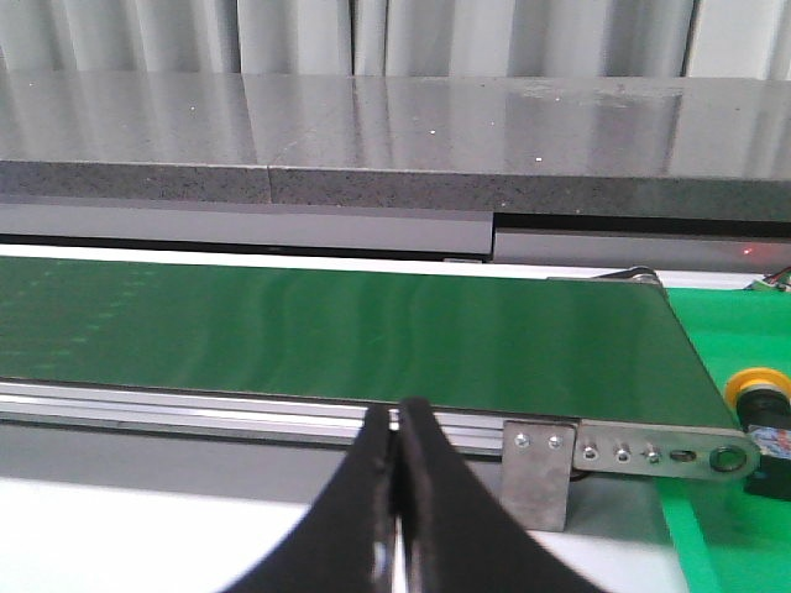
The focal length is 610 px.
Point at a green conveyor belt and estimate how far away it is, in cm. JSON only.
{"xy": [372, 326], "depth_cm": 37.1}
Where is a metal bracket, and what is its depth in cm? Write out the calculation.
Pixel: (538, 472)
Edge pixels: (501, 472), (569, 478)
Apparent size = √((569 - 501)² + (478 - 472)²) = 68 px
True size ≈ 3.3 cm
Depth = focal length · true size / apparent size = 610 · 3.3 / 68 = 29.6 cm
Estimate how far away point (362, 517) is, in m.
0.076
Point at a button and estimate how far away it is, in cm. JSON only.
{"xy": [757, 395], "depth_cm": 36.9}
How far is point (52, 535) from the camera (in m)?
0.319
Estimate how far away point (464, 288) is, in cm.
41.3
